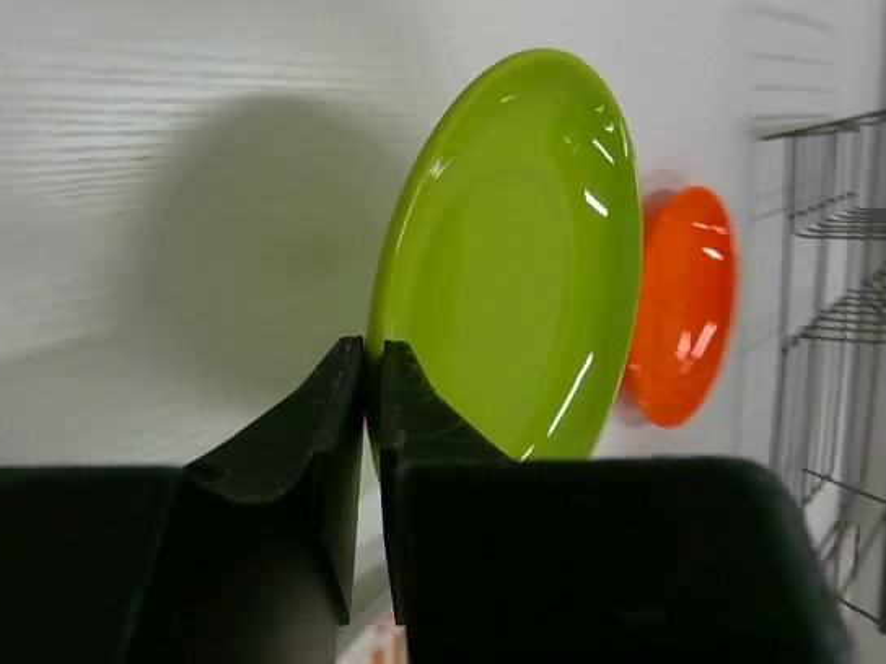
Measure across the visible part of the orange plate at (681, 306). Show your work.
True size ≈ 15.2 cm
Edge pixels: (666, 427), (699, 185)
Size in the image = √((699 − 666)² + (427 − 185)²) = 244 px
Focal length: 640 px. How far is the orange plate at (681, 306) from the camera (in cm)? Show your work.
Depth = focal length × true size / size in the image = 640 × 15.2 / 244 = 39.9 cm
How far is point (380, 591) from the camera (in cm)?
25.5
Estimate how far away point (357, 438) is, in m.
0.119
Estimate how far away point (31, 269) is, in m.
0.160
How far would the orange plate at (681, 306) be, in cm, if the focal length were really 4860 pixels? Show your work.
Depth = focal length × true size / size in the image = 4860 × 15.2 / 244 = 302.8 cm
